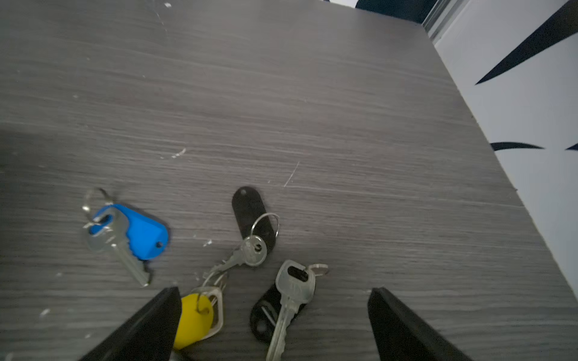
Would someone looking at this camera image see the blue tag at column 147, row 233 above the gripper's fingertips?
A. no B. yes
B.
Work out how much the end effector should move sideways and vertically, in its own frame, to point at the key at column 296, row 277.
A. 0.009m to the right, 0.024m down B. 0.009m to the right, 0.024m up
A.
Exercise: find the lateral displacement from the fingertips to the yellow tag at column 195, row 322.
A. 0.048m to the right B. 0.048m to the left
B.
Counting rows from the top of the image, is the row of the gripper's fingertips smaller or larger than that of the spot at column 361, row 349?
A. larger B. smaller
B.
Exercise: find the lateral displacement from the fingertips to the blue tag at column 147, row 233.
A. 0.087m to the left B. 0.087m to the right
A.
